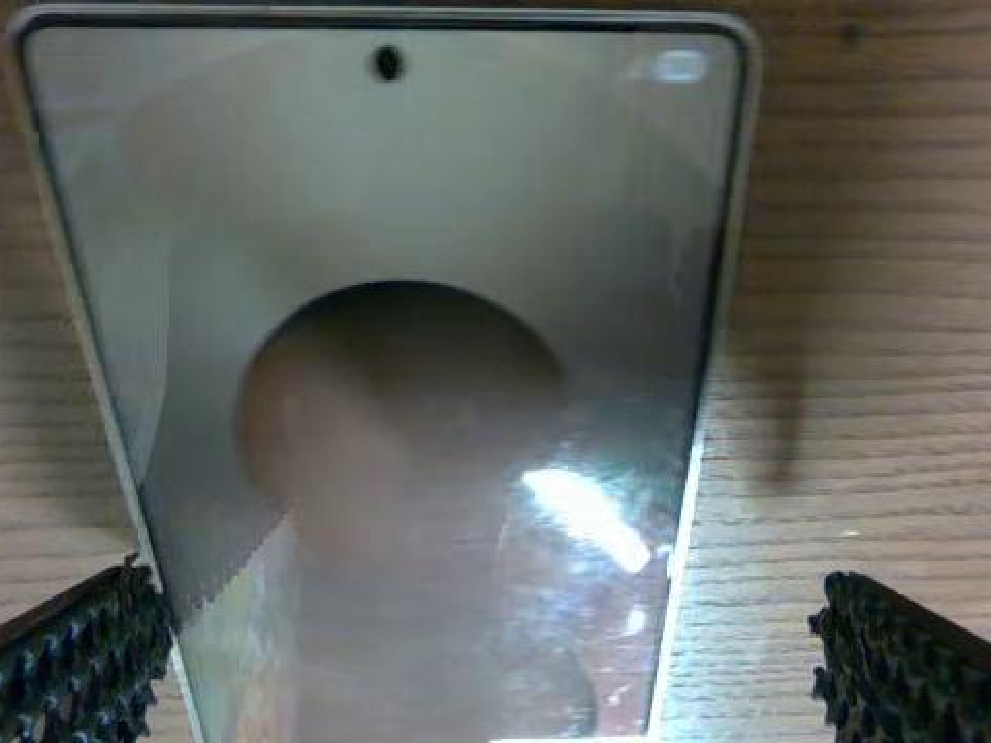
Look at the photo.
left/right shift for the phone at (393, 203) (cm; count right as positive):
-1.2
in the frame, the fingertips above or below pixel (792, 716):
above
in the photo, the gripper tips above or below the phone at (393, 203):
below
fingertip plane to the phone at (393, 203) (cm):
0.6
